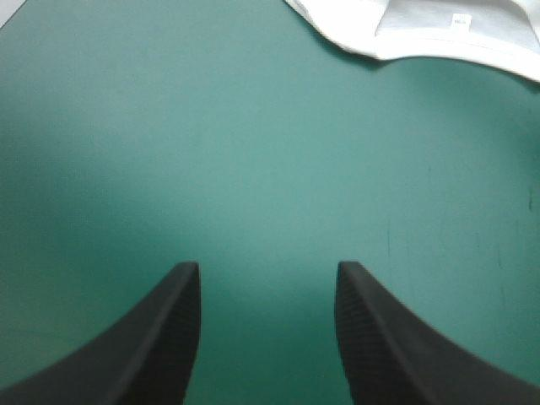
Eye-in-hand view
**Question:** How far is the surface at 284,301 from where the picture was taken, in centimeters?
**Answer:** About 33.6 cm from the camera.

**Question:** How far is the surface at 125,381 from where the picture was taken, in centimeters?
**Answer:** About 6.4 cm from the camera.

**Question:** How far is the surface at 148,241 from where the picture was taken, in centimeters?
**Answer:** About 36.8 cm from the camera.

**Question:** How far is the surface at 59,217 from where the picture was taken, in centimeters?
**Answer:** About 38.9 cm from the camera.

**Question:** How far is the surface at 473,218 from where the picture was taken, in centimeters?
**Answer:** About 32.8 cm from the camera.

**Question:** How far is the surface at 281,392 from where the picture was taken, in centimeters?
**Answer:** About 32.1 cm from the camera.

